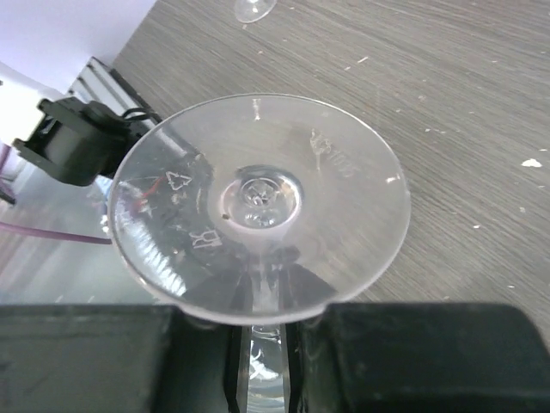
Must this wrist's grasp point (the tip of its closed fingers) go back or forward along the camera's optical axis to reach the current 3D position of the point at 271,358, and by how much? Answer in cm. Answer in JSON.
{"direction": "forward", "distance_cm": 16.5}

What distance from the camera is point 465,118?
0.945ft

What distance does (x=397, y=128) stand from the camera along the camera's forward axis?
31.4cm

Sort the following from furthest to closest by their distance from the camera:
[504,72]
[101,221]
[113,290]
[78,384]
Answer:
1. [101,221]
2. [113,290]
3. [504,72]
4. [78,384]

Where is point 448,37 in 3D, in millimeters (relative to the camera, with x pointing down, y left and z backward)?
(-161, -166, -312)

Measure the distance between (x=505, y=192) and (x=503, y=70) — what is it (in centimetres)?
10.7

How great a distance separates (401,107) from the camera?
31.7 centimetres

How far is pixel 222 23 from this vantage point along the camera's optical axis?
1.535 ft

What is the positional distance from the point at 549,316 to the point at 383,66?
0.254m

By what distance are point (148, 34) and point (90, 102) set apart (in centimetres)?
26.7

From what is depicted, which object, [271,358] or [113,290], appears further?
[113,290]

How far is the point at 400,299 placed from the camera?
0.279 m

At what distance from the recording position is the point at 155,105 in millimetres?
494

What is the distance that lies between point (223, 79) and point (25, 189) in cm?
44.0

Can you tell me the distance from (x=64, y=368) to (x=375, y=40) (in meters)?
0.391

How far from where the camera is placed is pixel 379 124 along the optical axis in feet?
1.061

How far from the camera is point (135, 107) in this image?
1.653 feet

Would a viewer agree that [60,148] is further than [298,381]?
Yes

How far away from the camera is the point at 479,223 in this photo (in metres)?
0.265

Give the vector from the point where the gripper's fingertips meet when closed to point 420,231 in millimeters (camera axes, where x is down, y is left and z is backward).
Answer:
(0, -129, -134)

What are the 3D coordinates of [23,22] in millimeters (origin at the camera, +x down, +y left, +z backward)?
(-292, 384, -521)

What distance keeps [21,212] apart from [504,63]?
0.723m

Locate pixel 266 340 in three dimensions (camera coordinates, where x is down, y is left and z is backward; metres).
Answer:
(0.123, 0.003, -0.319)

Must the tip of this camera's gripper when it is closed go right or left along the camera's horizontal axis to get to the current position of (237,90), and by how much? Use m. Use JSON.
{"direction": "left", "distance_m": 0.039}

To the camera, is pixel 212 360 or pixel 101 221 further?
pixel 101 221

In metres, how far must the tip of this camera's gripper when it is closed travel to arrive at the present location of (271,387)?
0.214

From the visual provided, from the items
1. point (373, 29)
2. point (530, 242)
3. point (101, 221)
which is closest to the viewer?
point (530, 242)
